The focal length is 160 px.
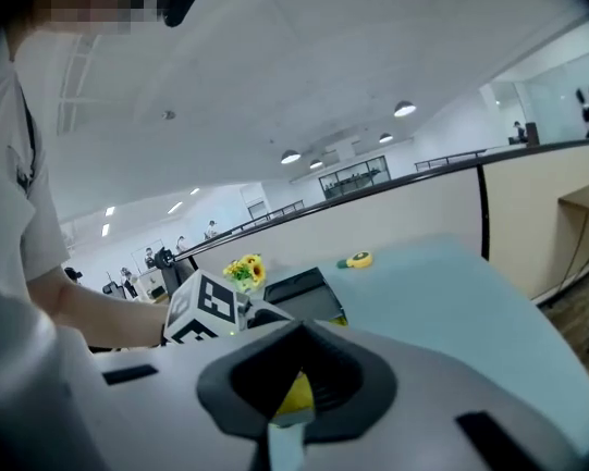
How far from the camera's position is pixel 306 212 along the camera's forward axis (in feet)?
2.518

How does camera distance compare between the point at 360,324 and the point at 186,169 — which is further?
the point at 186,169

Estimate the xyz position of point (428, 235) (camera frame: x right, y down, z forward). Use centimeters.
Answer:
(58.8, -0.1, 59.4)

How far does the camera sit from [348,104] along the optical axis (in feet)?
12.630

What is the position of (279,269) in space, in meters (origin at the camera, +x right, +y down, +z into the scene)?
(-0.086, 0.189, 0.904)

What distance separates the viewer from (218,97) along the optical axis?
8.006 ft

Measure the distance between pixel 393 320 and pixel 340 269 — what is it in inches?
13.52

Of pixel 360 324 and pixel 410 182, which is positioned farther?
pixel 410 182

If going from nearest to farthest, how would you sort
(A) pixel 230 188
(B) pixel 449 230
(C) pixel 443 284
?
1. (C) pixel 443 284
2. (B) pixel 449 230
3. (A) pixel 230 188

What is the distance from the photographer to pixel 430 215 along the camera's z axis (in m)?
0.569

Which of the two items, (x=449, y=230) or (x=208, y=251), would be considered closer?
(x=449, y=230)

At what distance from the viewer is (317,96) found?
3.301m

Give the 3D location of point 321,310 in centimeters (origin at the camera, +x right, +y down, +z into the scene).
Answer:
(6.5, 18.4, 37.6)

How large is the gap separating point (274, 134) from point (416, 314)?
17.578 ft

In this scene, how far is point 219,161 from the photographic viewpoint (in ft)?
13.069

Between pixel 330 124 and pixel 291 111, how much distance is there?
1.798 m

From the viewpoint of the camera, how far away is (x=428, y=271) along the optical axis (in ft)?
1.327

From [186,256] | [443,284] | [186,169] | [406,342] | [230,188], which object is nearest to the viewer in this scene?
[406,342]

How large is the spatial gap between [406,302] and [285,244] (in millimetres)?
623

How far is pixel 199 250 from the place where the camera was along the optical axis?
1142mm

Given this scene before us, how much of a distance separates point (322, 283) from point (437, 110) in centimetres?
599.4

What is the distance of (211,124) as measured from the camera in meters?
3.077

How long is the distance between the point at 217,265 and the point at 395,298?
43.77 inches
